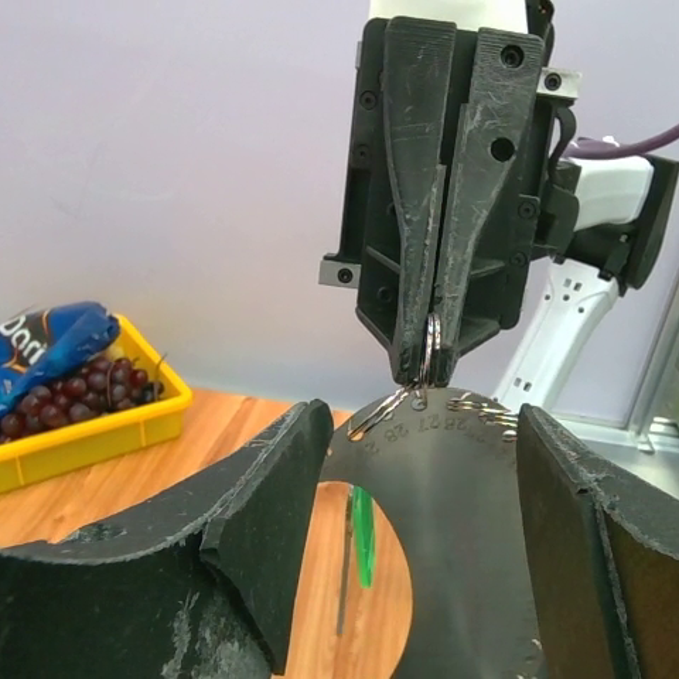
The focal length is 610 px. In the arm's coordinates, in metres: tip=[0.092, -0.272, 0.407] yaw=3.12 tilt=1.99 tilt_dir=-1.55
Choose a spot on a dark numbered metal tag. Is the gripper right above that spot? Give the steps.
Dark numbered metal tag: at (447, 481)
Spot straight below the gripper: (415, 416)
Offset right in the picture ≈ 0.009 m
Offset up in the picture ≈ -0.007 m
Picture right, in the arm's axes = (cos(yaw), sin(yaw)) = (cos(3.12), sin(3.12)) = (-1.000, 0.022)
Picture up, in the arm's axes = (-sin(yaw), cos(yaw)) = (-0.022, -1.000)
Move = offset right × picture right + offset up × picture up = 0.009 × (-1.000, 0.022) + (-0.007) × (-0.022, -1.000) = (-0.009, 0.007) m
New position = tip + move = (0.092, -0.272) + (-0.009, 0.007) = (0.083, -0.265) m
Length of the move = √((-0.009)² + 0.007²) = 0.011 m
Lined up (within 0.02 m)? 0.011 < 0.02, so yes
